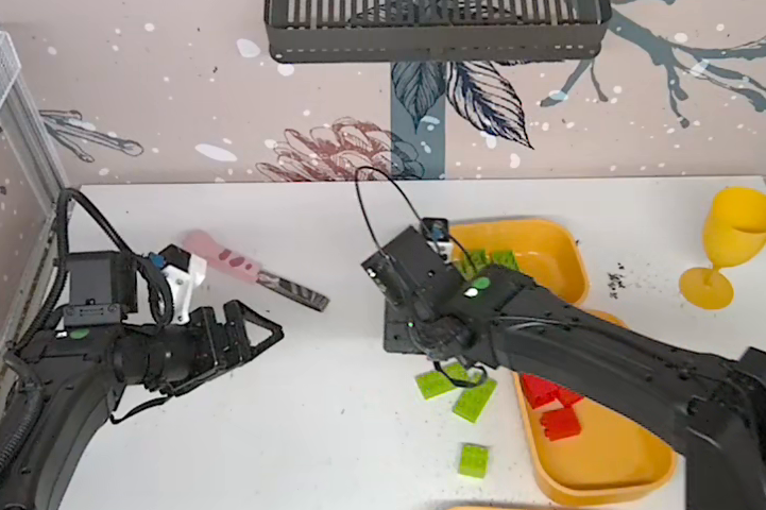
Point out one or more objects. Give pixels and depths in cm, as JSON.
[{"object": "red brick", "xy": [557, 426], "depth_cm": 96.6}]
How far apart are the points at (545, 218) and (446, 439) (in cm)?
41.8
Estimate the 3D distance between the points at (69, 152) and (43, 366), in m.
0.722
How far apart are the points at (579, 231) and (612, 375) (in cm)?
64.8
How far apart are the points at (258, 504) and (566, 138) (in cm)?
72.7
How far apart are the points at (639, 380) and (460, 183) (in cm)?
76.1
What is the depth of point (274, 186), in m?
1.289
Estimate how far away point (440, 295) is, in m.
0.714
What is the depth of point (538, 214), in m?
1.235
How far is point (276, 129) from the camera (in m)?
1.225
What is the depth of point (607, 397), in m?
0.594
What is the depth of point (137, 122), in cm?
120.6
